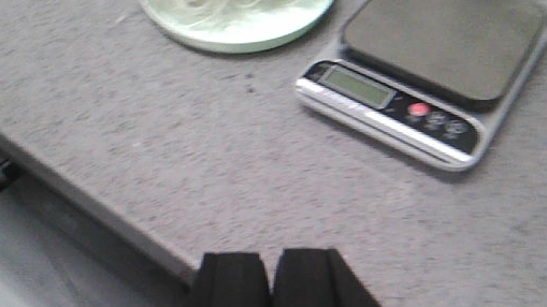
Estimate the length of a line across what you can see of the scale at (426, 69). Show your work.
Actual span ≈ 14.1 cm
Opposite edges: (350, 18), (512, 100)
Apparent span = √((512 - 350)² + (100 - 18)²) = 182 px
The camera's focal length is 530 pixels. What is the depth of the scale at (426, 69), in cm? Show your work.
Distance = focal length × actual span / apparent span = 530 × 14.1 / 182 = 41.1 cm
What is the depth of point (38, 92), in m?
0.44
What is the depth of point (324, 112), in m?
0.40
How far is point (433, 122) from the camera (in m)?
0.39
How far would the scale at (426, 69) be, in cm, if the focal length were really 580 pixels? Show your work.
Distance = focal length × actual span / apparent span = 580 × 14.1 / 182 = 44.9 cm
